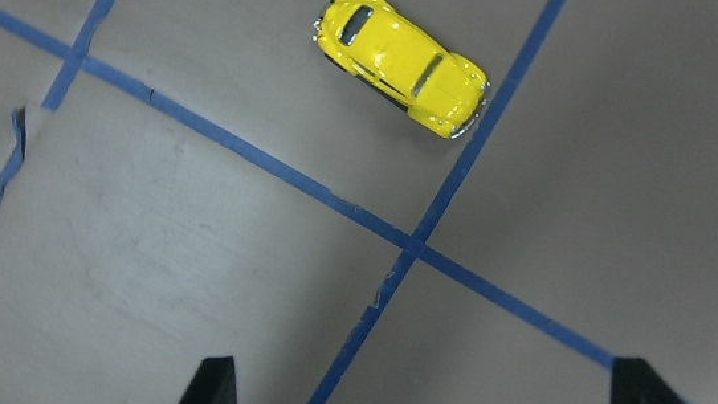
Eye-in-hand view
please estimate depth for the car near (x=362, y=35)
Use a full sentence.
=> In this image, the depth of the car near (x=362, y=35) is roughly 13.8 in.
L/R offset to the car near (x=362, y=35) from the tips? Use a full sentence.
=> I need to move sideways to line up with the car near (x=362, y=35), and the move is 0.7 in to the left.
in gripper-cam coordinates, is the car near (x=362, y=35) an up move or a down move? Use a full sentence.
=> In image space, the end effector points at the car near (x=362, y=35) after moving up.
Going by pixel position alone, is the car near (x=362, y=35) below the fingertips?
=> No.
